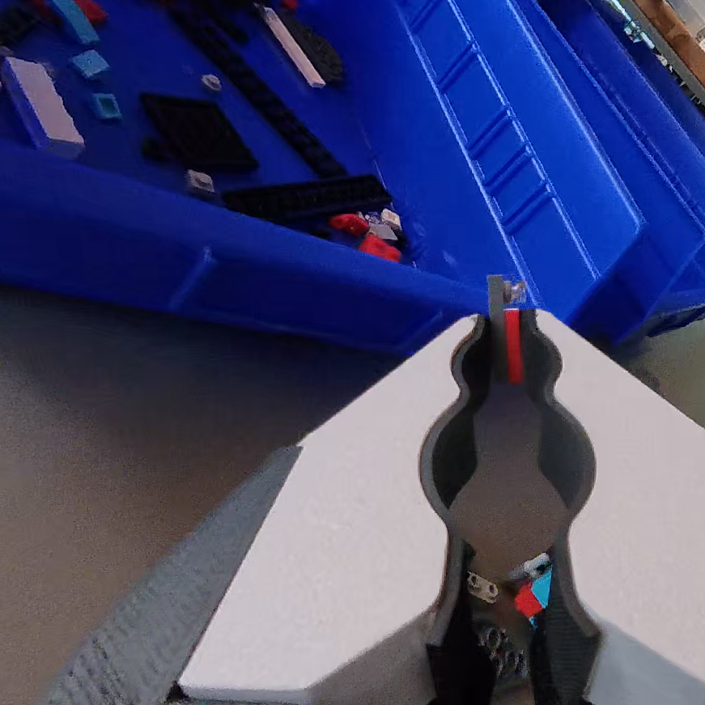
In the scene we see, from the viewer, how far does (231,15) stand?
354 mm

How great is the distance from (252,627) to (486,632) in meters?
0.148

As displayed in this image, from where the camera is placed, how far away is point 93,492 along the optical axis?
174 millimetres

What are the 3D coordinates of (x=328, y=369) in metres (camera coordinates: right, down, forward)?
(-0.005, 0.007, 0.244)

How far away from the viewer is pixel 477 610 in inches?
8.26

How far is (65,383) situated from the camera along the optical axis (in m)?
0.189

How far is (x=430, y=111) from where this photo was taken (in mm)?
326

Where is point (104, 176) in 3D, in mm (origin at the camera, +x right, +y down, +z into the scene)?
(-51, -38, 165)

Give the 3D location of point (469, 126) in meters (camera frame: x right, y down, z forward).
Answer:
(0.058, -0.104, 0.305)

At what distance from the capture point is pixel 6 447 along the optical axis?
171 millimetres

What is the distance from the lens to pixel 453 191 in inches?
11.89

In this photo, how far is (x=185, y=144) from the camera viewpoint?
263 mm

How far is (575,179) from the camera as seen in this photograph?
25.3 cm
